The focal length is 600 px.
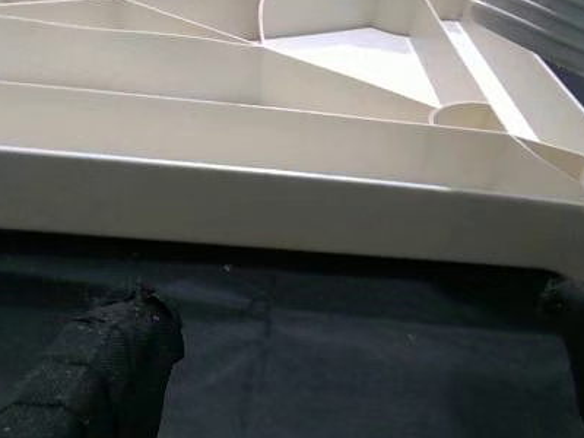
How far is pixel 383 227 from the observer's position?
0.600ft

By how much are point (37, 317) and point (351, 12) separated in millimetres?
280

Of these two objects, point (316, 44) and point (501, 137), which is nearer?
point (501, 137)

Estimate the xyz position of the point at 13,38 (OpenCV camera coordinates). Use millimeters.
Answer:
(-107, -69, 238)

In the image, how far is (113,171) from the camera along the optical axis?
0.560 ft

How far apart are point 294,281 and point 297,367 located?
0.032 m

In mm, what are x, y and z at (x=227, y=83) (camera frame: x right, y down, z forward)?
(-26, -54, 245)

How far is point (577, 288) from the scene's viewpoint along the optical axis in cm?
9.4

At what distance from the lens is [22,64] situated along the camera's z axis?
0.241m

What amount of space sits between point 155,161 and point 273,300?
0.173 ft

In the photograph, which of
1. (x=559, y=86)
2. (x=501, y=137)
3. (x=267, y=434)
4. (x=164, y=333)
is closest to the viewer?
(x=164, y=333)

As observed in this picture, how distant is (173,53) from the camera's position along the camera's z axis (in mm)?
241

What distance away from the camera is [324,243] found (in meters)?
0.187

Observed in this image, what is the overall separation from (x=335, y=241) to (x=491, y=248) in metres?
0.050

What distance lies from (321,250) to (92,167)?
72 mm

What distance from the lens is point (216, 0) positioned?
318mm

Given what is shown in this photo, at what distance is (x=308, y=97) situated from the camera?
24.1 centimetres

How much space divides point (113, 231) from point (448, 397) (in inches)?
4.35

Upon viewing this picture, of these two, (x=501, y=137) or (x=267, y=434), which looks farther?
(x=501, y=137)

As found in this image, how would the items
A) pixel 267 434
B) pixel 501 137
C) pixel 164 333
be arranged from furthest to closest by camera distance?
pixel 501 137 → pixel 267 434 → pixel 164 333

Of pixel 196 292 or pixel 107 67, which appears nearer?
pixel 196 292

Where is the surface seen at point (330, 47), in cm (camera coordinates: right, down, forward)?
(2.3, -10.0, 35.3)

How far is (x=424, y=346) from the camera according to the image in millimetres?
170
